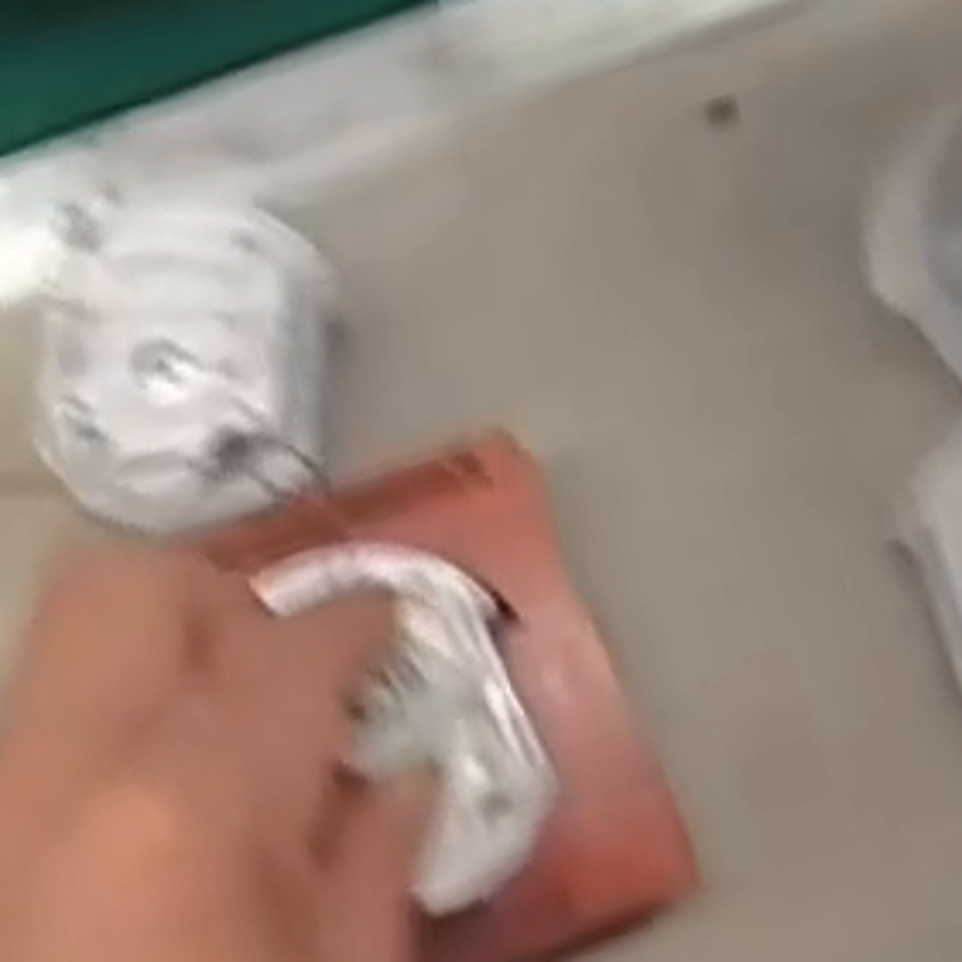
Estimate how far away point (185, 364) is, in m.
0.38
